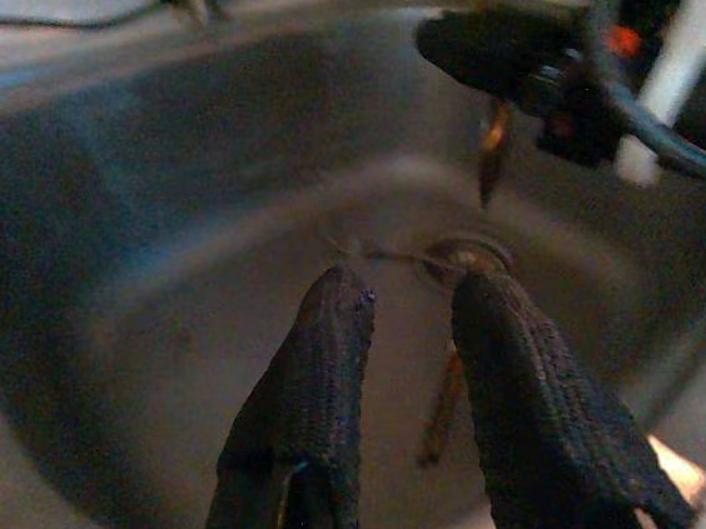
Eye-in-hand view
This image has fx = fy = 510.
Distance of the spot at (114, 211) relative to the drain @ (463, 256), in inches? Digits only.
12.4
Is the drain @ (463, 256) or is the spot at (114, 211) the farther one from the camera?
drain @ (463, 256)
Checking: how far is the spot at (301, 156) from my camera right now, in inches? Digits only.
19.2
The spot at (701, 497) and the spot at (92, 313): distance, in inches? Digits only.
14.5
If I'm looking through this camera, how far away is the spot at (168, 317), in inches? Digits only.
16.1
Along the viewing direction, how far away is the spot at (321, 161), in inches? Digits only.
20.0
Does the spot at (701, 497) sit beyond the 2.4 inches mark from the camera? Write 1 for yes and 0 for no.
1
